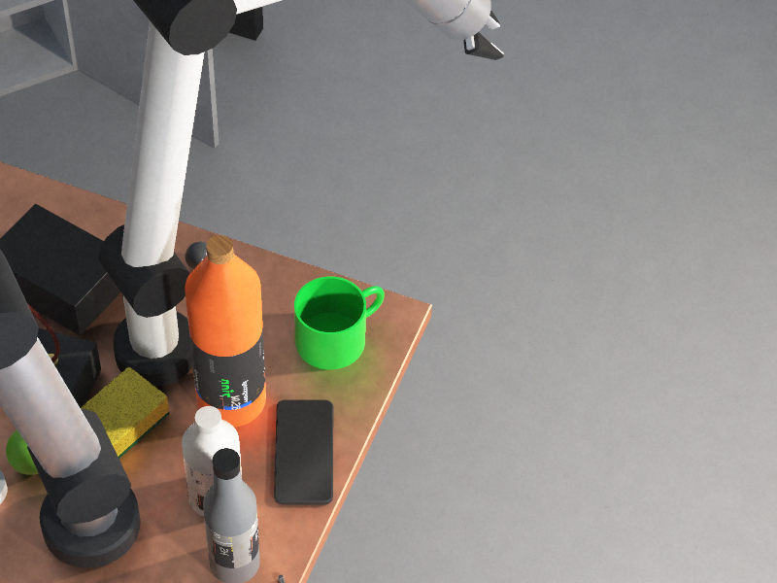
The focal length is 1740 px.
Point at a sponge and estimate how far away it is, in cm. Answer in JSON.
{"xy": [128, 409], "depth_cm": 214.2}
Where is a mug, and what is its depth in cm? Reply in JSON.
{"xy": [332, 321], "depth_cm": 227.6}
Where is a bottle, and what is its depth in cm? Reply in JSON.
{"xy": [226, 333], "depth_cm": 201.7}
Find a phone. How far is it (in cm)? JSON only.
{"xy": [304, 452], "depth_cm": 214.9}
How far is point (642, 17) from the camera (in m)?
3.75
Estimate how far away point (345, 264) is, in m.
3.32
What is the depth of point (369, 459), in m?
3.06
